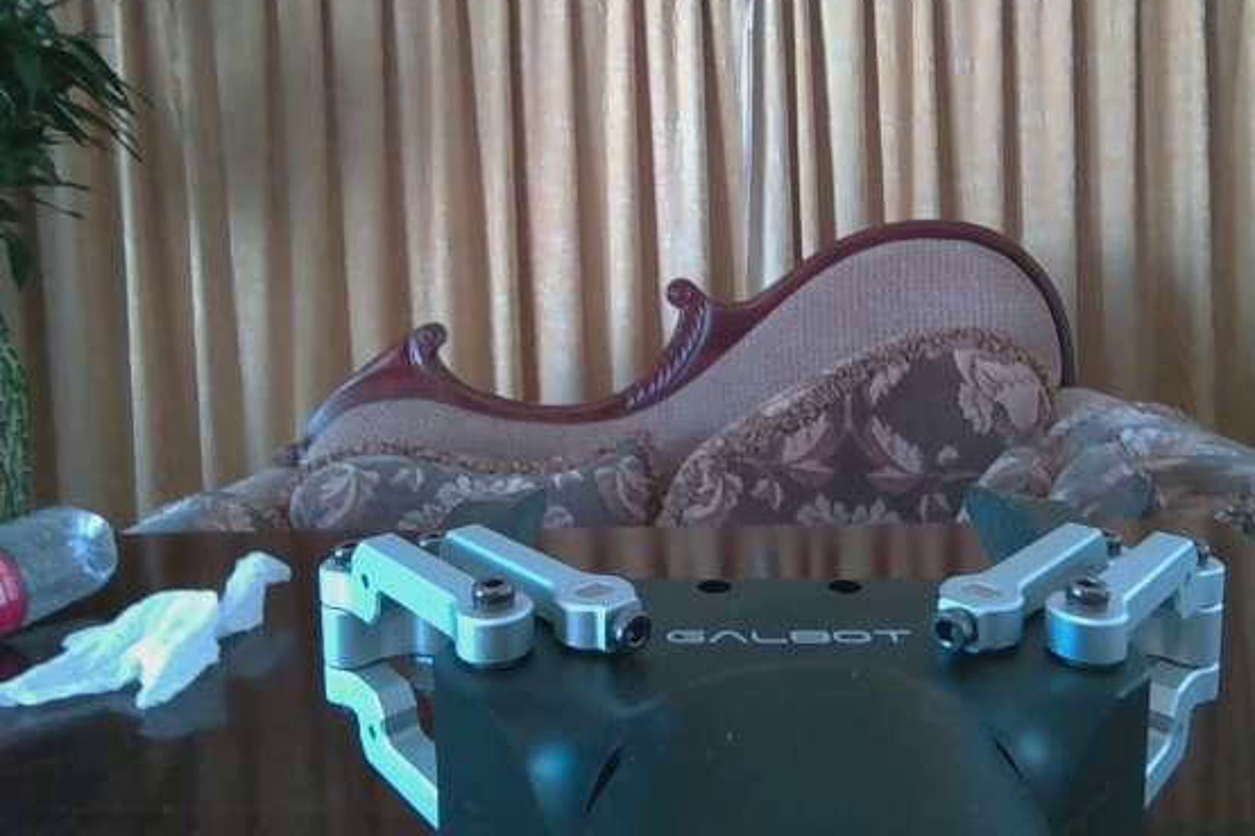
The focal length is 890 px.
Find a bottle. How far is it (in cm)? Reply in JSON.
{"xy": [57, 551], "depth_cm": 56.5}
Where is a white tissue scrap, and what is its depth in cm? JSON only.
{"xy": [159, 644], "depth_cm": 47.5}
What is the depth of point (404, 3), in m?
2.424
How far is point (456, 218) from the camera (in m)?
2.442
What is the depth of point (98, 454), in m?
2.503
